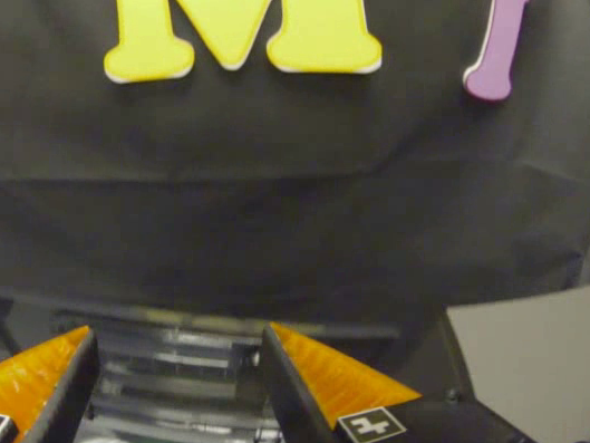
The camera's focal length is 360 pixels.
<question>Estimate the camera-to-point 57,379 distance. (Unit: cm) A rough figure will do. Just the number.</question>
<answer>9</answer>
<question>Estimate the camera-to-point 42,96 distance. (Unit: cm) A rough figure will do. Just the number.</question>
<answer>37</answer>
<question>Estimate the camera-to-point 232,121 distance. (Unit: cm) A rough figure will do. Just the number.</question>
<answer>45</answer>
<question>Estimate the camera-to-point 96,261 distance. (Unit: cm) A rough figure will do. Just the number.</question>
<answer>56</answer>
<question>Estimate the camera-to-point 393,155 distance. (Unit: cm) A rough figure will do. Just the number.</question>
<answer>52</answer>
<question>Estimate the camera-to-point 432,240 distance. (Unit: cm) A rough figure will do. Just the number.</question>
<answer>63</answer>
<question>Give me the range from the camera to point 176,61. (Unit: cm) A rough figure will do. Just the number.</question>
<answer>38</answer>
